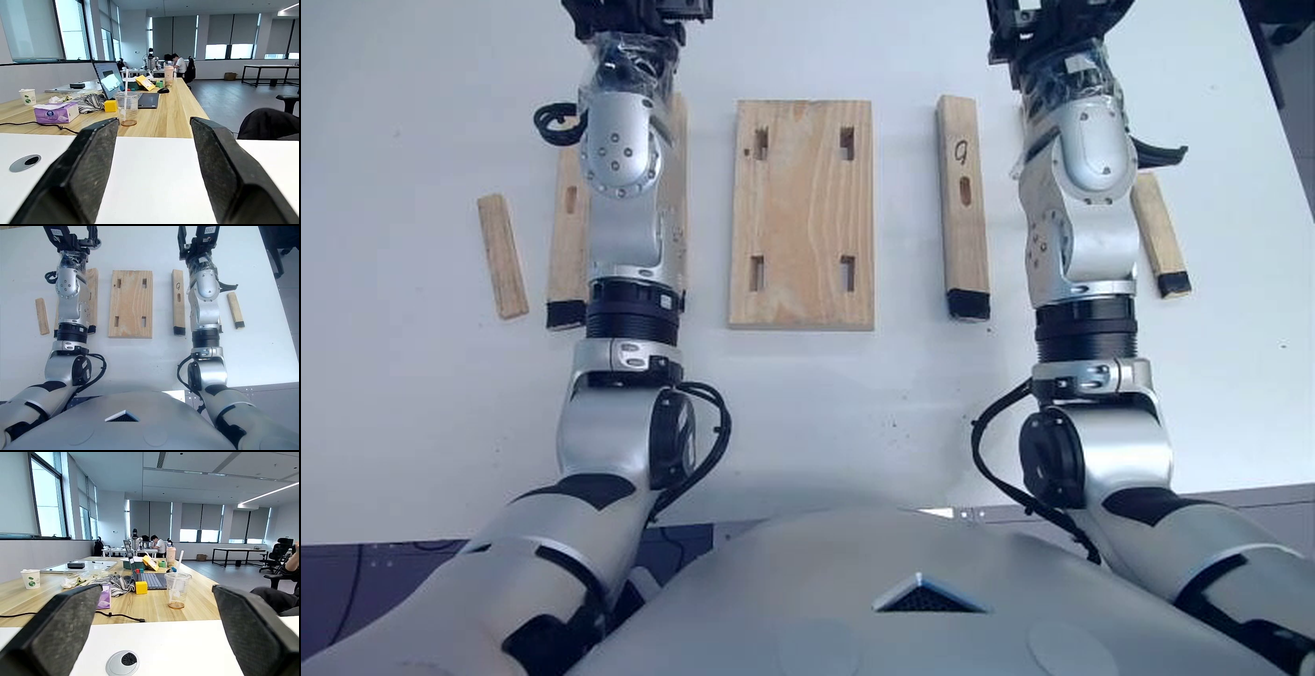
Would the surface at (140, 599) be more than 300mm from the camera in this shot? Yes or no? Yes
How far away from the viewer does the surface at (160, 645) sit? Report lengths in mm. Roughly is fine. The camera is separated from the surface at (160, 645) by 305mm.
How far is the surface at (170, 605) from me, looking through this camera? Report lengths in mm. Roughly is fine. The estimated depth of the surface at (170, 605) from the camera is 512mm.
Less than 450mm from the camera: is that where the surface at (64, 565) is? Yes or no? No
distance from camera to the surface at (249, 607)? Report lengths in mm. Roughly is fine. The surface at (249, 607) has a depth from the camera of 61mm.
